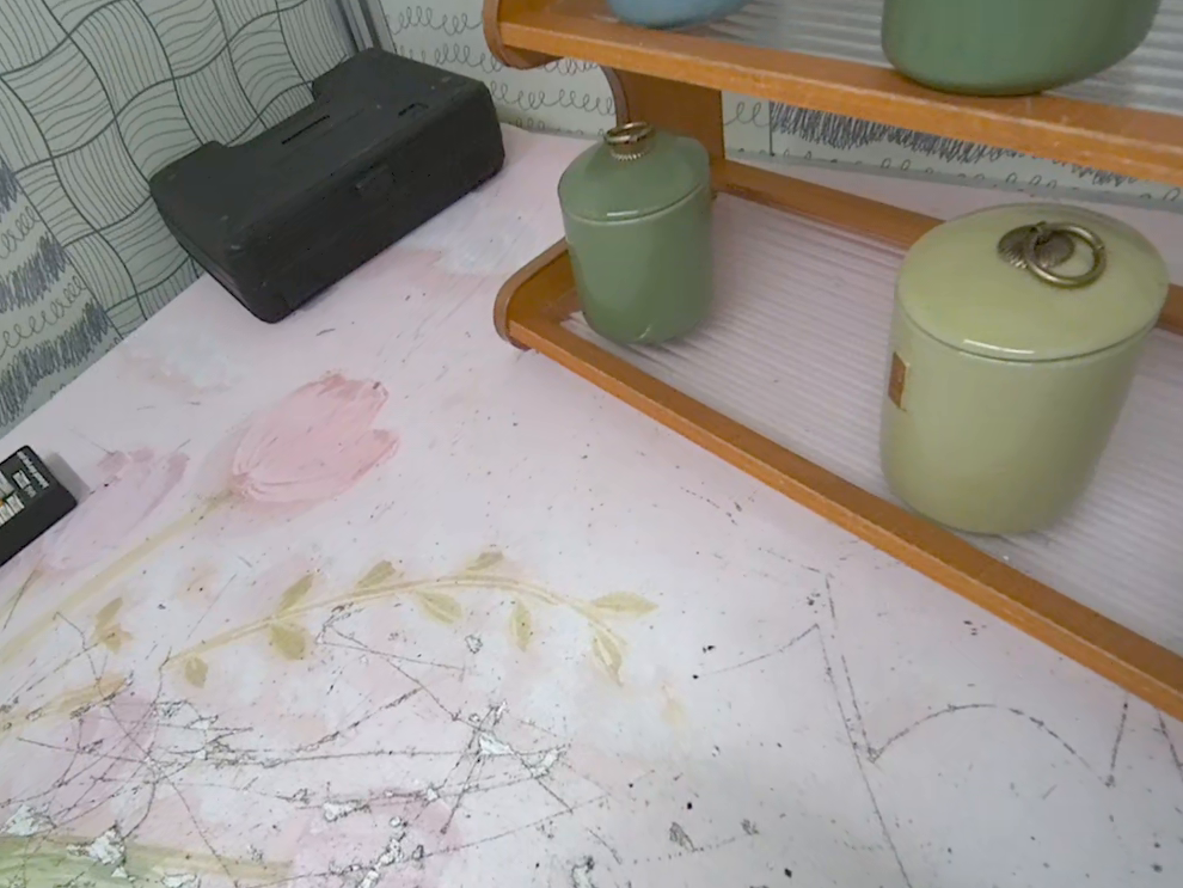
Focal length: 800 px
The distance from the camera to the green canister at [636, 188] is 38cm.
A gripper closing on the green canister at [636, 188] needs an opening of about 7cm.
The depth of the black plastic case is 54cm.
